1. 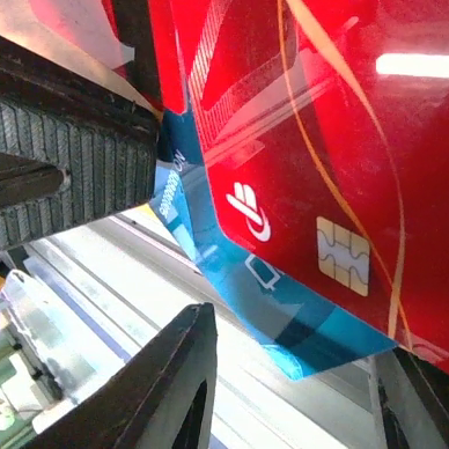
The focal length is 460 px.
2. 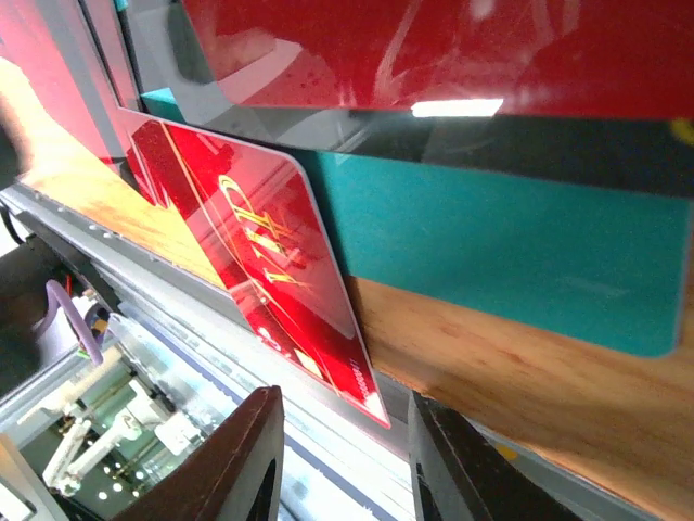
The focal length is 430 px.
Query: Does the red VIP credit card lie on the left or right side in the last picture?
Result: Left.
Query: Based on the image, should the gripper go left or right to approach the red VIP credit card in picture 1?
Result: Right.
